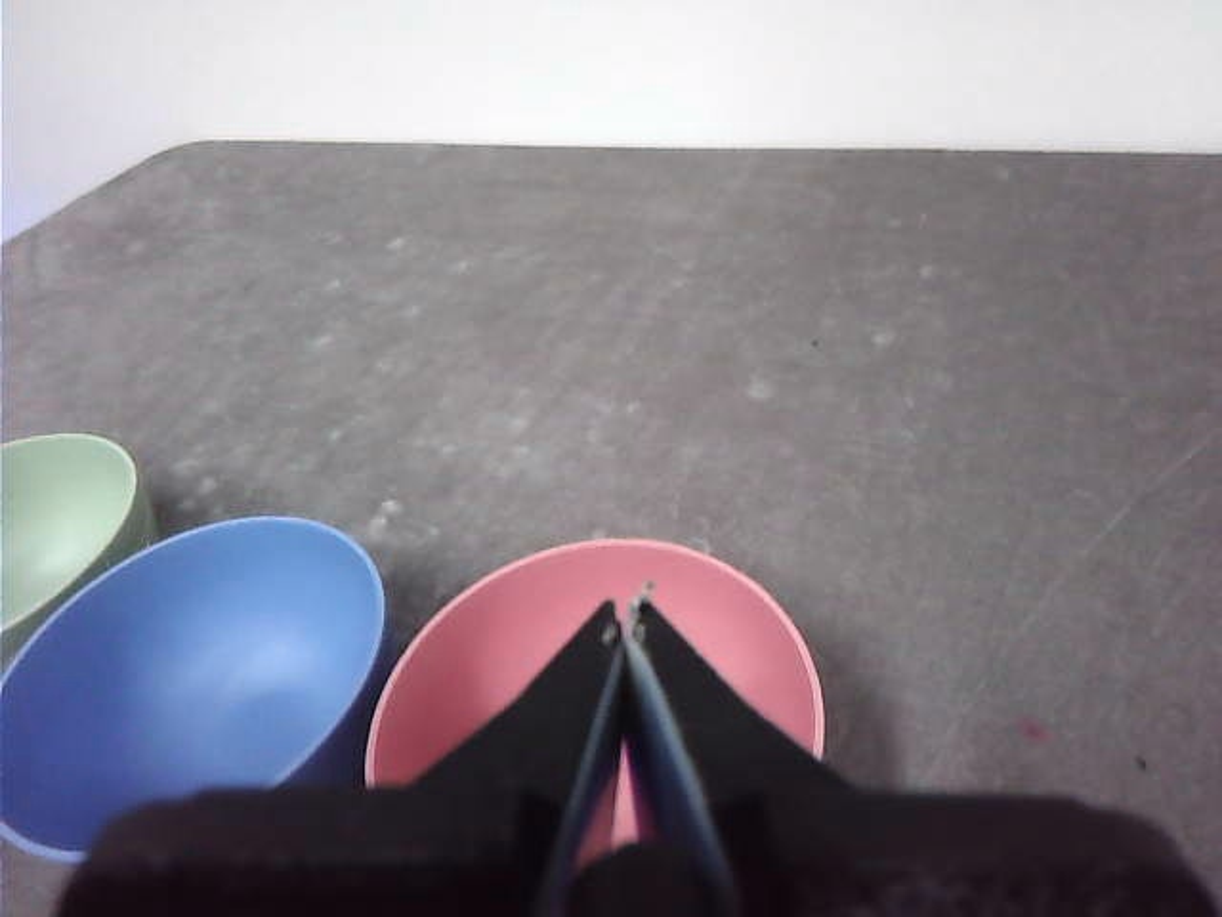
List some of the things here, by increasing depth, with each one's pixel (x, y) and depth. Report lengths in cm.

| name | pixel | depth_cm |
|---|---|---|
| pink bowl | [476, 656] | 33.4 |
| blue bowl | [252, 652] | 39.8 |
| light green bowl | [75, 505] | 46.1 |

